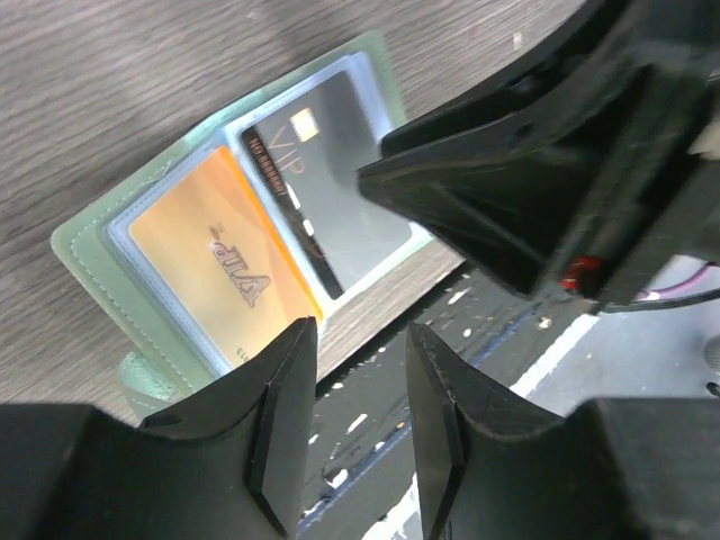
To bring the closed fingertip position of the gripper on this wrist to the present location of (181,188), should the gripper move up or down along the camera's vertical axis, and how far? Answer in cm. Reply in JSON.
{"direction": "up", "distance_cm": 4.7}

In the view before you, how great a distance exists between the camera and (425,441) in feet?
0.316

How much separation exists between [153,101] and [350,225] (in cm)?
9.2

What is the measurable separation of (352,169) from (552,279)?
0.322 feet

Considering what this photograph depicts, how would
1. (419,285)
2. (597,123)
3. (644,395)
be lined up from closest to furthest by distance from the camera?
1. (597,123)
2. (419,285)
3. (644,395)

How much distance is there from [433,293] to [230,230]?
133mm

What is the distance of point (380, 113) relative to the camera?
0.215 metres

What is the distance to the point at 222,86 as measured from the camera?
18.2 centimetres

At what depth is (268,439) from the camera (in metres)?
0.075

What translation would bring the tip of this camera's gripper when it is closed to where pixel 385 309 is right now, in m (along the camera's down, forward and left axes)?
(0.002, 0.110, -0.014)

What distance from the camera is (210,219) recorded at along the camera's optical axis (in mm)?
176

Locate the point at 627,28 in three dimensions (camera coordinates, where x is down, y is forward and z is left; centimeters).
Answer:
(-5.1, 10.1, -5.6)

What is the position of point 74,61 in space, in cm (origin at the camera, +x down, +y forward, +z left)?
(-6.6, 15.4, 9.0)

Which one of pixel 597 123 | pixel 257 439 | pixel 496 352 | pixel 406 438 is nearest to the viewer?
pixel 257 439

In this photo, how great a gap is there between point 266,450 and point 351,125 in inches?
6.36

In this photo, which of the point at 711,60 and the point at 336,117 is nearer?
the point at 711,60

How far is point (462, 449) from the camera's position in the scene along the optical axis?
0.207 ft

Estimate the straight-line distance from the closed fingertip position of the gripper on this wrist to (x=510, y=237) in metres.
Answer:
0.062

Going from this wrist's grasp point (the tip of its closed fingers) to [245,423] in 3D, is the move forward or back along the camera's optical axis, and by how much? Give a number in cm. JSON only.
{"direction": "back", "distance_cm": 7.7}

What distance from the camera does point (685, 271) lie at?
1.490ft

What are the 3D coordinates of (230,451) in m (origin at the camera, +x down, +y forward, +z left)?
(0.021, 0.056, 0.015)

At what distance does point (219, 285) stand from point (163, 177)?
0.045 m

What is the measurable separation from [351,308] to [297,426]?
137 mm

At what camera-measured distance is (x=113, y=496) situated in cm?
3.7

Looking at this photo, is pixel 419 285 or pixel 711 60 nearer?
pixel 711 60

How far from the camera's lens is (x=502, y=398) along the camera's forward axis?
86 mm

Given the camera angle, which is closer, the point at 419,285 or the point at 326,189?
the point at 326,189
